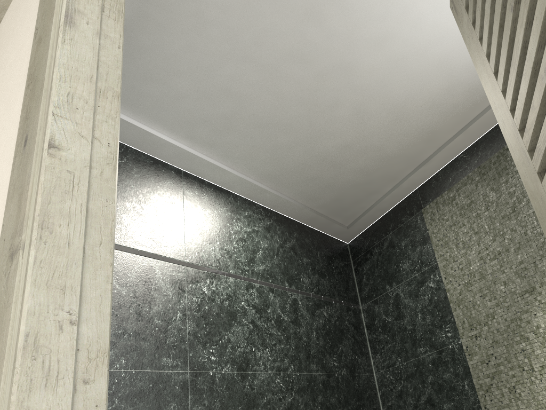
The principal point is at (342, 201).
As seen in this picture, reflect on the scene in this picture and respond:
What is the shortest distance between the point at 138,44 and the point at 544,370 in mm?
2605

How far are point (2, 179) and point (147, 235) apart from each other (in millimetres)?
1333

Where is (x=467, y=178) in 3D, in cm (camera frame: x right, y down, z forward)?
(85, -16, 317)

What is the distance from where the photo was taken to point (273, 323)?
2.98 metres

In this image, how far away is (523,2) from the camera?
0.95 m

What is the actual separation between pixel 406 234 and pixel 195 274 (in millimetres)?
1709

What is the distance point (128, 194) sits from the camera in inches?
94.4

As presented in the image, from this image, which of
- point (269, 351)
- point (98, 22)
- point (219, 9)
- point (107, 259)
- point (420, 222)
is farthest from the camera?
point (420, 222)

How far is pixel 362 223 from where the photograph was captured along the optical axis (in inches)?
158

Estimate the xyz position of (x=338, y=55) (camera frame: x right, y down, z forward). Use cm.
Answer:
(-2, -71, 227)

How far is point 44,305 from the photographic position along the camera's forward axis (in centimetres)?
78

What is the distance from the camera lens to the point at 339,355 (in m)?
3.49

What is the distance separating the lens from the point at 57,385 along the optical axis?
0.74m

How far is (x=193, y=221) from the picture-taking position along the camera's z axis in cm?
272

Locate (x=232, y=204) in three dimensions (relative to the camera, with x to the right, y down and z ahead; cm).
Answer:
(-74, 2, 310)

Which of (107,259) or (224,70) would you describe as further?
(224,70)

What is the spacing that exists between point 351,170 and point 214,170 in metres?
0.93

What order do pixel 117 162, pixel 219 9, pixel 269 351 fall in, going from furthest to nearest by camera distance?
pixel 269 351
pixel 219 9
pixel 117 162

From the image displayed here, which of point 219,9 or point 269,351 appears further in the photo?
point 269,351

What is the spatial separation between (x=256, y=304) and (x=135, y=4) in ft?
5.92

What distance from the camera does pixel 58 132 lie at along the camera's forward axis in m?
0.93

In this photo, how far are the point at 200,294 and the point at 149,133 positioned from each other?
904mm

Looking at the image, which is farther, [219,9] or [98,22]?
[219,9]
